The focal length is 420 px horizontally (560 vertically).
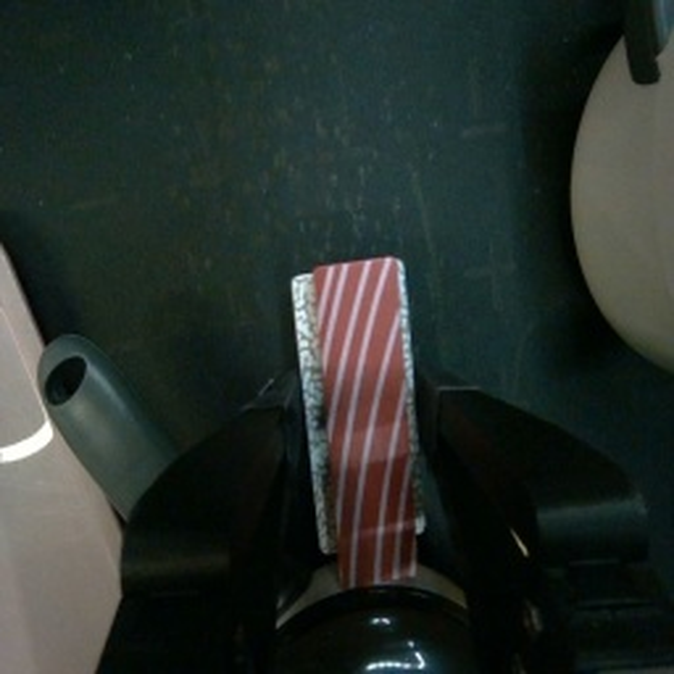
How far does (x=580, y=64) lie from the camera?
158 mm

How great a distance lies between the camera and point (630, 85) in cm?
12.3

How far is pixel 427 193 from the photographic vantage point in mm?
156

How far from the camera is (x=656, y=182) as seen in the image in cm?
11.1

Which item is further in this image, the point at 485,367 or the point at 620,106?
the point at 485,367

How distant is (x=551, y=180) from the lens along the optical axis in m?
0.159

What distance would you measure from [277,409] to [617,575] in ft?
0.256

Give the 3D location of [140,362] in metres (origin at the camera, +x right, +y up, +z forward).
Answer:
(-0.072, -0.007, 0.151)

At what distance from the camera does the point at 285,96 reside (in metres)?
0.151

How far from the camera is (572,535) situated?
0.071m

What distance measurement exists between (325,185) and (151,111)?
66 millimetres

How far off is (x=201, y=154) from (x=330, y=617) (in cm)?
12.7

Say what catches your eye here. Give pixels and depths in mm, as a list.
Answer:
- salmon sushi (359, 398): 127 mm

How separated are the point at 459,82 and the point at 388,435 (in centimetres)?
10.3

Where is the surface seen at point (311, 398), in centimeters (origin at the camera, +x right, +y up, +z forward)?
(-0.8, -1.4, 13.1)

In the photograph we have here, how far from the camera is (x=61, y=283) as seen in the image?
148mm

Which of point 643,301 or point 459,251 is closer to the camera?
point 643,301

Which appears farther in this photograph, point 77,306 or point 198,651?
point 77,306
